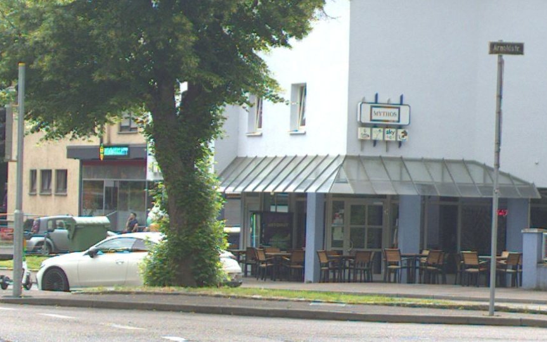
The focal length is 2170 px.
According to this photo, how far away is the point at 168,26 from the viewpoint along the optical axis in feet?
124

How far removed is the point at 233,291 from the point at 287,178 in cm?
2286

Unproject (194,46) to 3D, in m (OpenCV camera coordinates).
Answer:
(-1.34, -2.12, 37.34)

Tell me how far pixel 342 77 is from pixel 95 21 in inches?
825

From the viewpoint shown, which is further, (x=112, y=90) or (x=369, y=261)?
(x=369, y=261)

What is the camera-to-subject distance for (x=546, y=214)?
5922 cm

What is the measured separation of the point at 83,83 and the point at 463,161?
20.2 metres

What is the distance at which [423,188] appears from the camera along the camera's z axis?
57.7 metres

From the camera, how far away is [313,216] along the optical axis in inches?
2517

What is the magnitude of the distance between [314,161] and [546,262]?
8877mm

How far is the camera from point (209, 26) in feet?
121

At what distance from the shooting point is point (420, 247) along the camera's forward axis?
57.6m

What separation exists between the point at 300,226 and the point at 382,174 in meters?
7.39

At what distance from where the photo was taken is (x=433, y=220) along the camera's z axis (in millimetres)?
57747

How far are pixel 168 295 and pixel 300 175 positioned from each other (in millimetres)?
21743

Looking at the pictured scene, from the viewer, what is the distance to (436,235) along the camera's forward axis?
5777 cm

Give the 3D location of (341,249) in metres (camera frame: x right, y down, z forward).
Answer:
(1.83, 2.10, 58.19)

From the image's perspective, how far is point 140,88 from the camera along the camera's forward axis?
38.9 metres

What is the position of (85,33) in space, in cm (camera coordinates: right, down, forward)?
(-328, -238, 3797)
